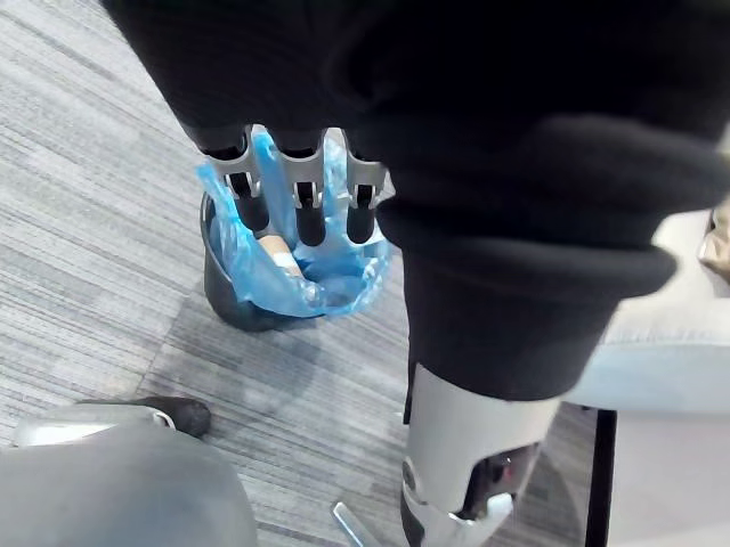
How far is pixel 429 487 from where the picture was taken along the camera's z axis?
0.324 ft

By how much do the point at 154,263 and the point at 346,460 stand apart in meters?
0.442

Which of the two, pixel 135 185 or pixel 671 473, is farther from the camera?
pixel 671 473

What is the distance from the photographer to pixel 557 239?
2.27 inches

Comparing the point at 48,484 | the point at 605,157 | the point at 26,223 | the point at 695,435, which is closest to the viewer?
the point at 605,157

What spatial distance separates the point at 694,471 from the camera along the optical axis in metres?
0.748

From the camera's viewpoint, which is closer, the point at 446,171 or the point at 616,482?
the point at 446,171

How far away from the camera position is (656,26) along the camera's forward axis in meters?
0.042

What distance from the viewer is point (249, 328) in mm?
549

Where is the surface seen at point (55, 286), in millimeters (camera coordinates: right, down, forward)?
(-436, 3, 469)

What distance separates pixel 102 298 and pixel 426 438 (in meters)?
0.563

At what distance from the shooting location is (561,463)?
78.6cm

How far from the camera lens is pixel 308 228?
0.181 metres

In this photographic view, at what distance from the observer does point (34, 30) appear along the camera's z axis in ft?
1.663

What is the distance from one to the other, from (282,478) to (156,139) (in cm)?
57.5

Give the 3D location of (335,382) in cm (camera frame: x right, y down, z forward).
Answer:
(-6.7, 17.3, 60.4)

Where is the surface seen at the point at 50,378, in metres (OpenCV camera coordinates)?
(-0.422, 0.123, 0.446)

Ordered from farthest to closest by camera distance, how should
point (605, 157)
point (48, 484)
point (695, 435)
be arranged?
point (695, 435) → point (48, 484) → point (605, 157)

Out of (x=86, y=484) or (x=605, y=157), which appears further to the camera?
(x=86, y=484)

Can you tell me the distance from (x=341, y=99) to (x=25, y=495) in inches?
8.39

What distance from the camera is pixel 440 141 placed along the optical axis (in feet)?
0.187

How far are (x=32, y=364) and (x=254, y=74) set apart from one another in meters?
0.580

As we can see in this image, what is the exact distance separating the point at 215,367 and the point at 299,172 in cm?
47.4
